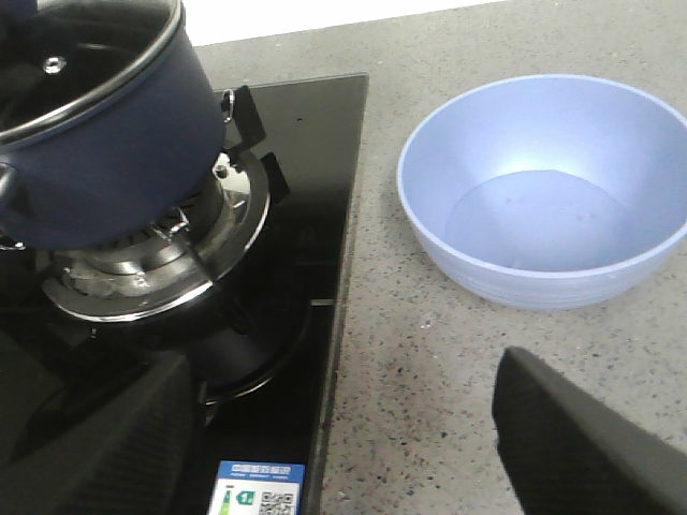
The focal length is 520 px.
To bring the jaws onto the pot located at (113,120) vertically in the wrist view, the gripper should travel 3.7 cm up.
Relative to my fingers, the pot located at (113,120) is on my left.
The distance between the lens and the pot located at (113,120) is 26.1 cm.
